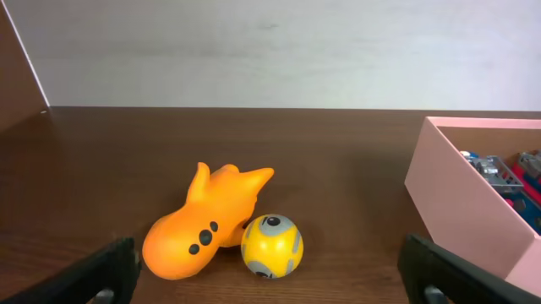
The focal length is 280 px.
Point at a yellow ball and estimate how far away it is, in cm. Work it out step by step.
Location: (271, 245)
Edges: (272, 214), (272, 278)
Size in pixels = 278 - 214 = 64 px
True size ~ 5.6 cm
Depth = focal length * true size / size in pixels = 280 * 5.6 / 64 = 24.5 cm
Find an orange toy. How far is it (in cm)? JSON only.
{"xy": [187, 236], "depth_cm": 23.5}
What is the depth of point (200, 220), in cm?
25.0
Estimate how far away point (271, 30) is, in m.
0.534
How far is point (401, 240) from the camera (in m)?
0.301
